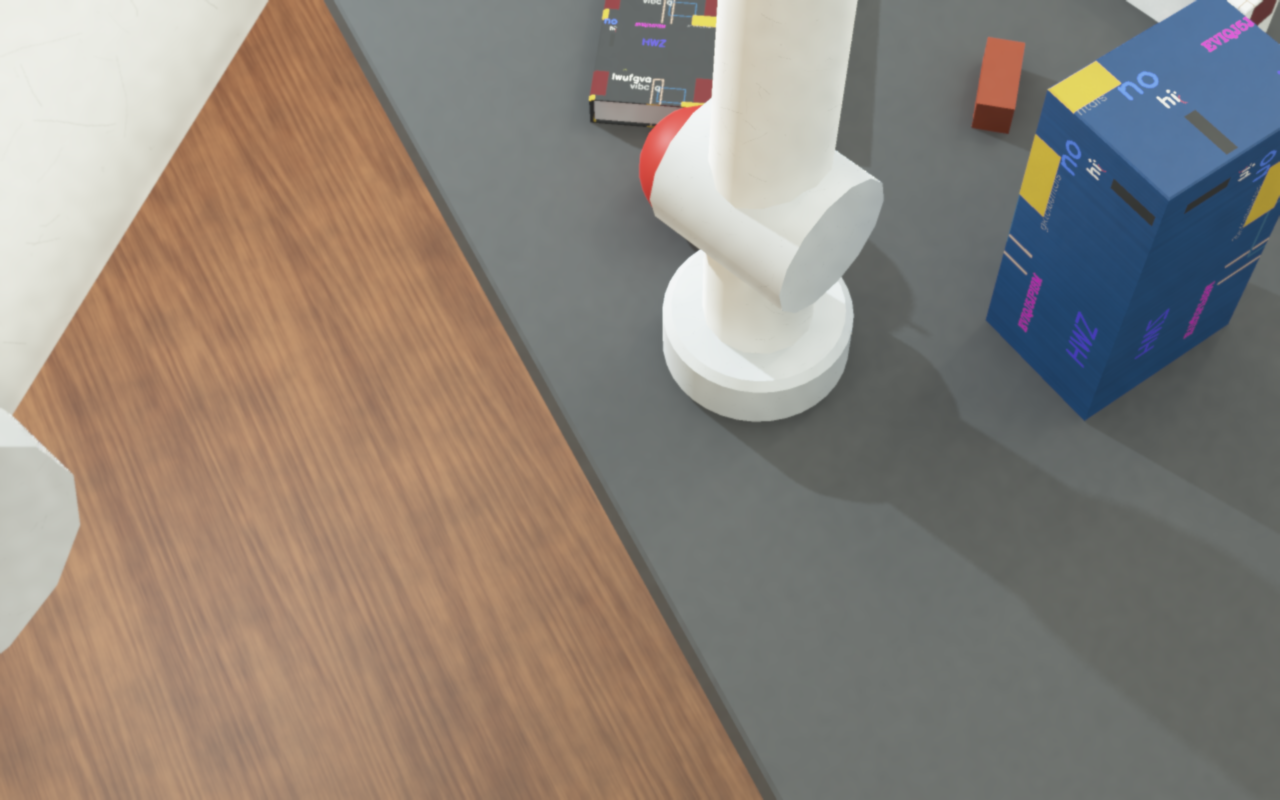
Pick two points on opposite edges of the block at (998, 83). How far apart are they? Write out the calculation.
True size ~ 5.2 cm
Opposite edges: (991, 130), (1006, 40)
Size in pixels = sqrt((1006 - 991)**2 + (130 - 40)**2) = 91 px
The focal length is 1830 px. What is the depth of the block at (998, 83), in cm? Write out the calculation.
Depth = focal length * true size / size in pixels = 1830 * 5.2 / 91 = 104.6 cm
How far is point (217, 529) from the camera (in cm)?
174.9
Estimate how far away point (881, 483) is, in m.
0.882
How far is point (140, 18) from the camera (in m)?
0.341
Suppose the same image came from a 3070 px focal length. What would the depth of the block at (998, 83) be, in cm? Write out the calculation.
Depth = focal length * true size / size in pixels = 3070 * 5.2 / 91 = 175.4 cm
